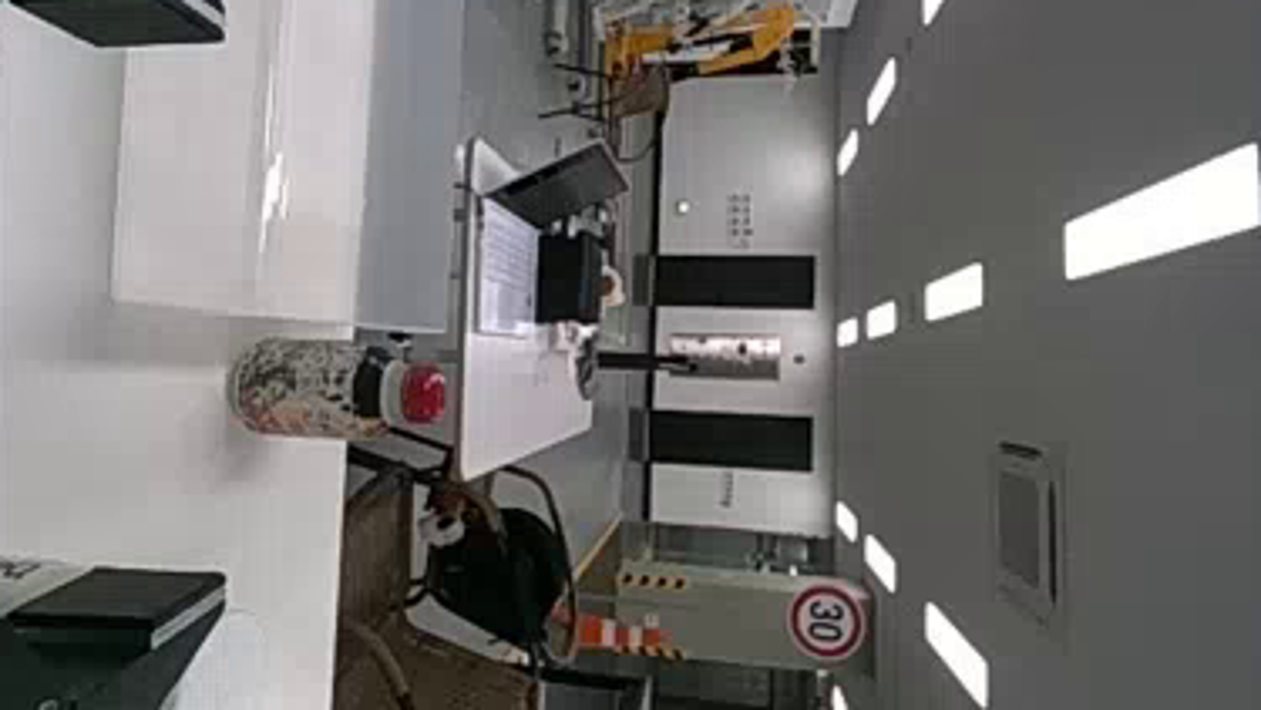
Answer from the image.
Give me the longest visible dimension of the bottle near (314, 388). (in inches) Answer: 5.4 inches
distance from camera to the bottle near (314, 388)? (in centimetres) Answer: 45.6 centimetres
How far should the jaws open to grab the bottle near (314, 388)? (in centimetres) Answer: 5.7 centimetres
